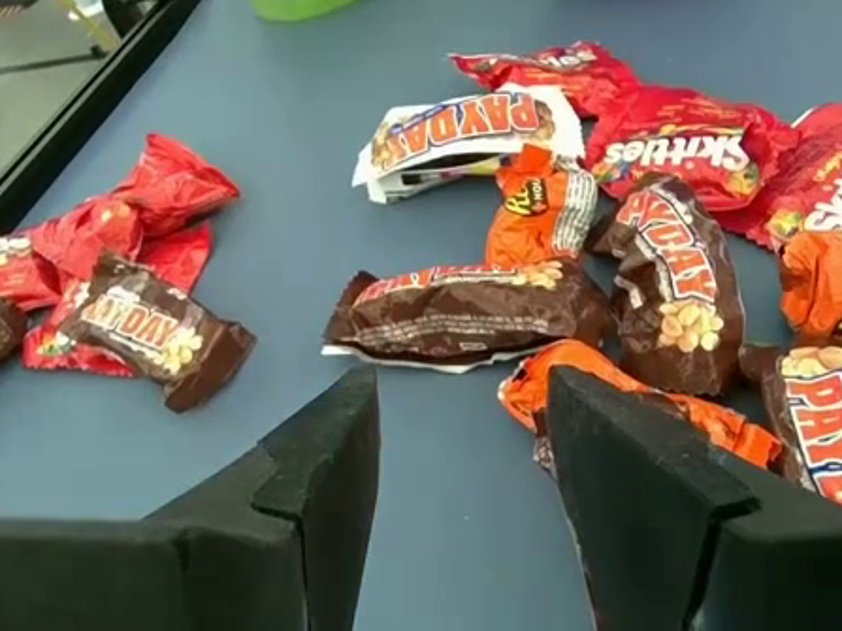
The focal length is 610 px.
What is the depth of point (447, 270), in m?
0.21
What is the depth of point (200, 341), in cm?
22.9
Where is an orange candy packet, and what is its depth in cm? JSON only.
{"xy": [547, 187], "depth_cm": 22.7}
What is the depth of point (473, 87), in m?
0.32
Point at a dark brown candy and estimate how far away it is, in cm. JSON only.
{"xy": [136, 319], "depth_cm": 24.3}
